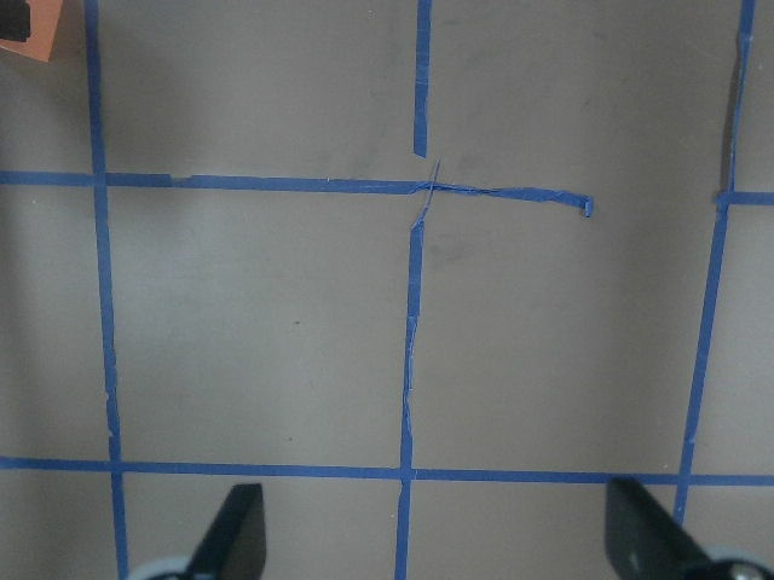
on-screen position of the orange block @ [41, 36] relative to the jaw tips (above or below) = above
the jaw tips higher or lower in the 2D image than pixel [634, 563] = higher
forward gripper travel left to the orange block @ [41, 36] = 10.3 in
